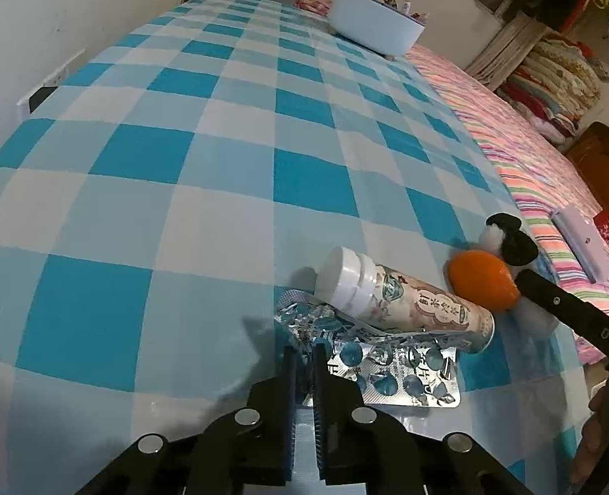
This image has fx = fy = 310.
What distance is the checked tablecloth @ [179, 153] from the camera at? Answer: 177 millimeters
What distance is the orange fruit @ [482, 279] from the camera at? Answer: 178 millimeters
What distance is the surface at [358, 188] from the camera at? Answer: 219 millimeters
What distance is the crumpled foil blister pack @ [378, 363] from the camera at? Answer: 125 millimeters
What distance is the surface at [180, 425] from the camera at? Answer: 94 millimeters
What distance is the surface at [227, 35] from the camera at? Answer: 351 millimeters
